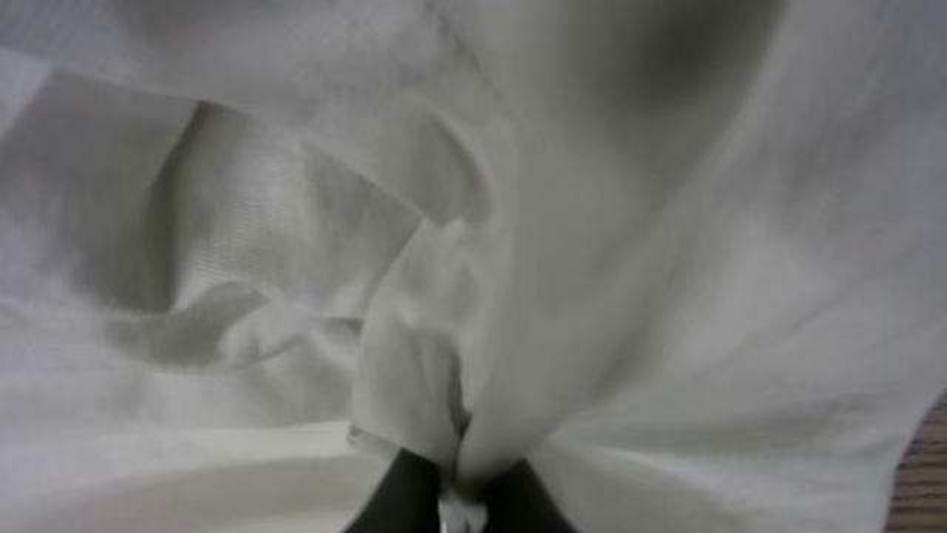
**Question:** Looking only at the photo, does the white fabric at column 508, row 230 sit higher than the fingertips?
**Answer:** Yes.

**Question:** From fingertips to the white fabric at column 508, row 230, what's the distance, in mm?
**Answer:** 43 millimetres.

